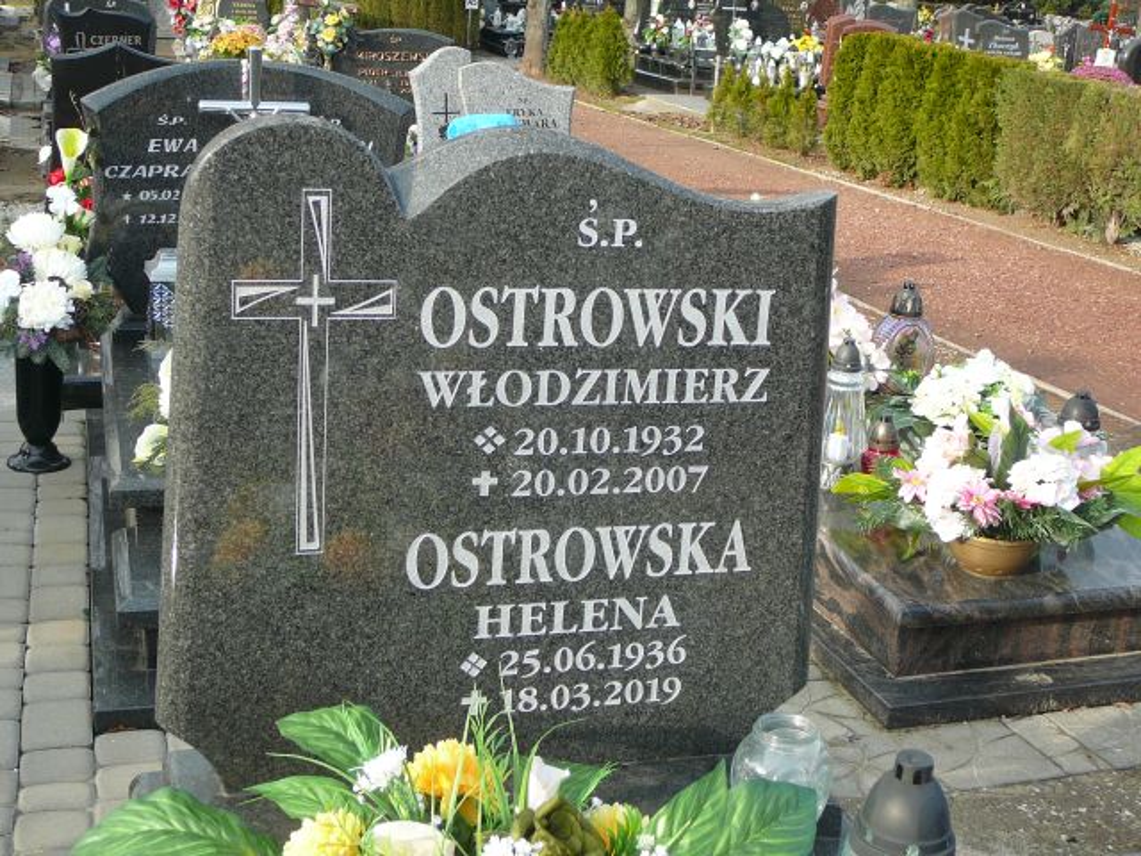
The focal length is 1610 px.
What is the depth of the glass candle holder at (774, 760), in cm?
176.0
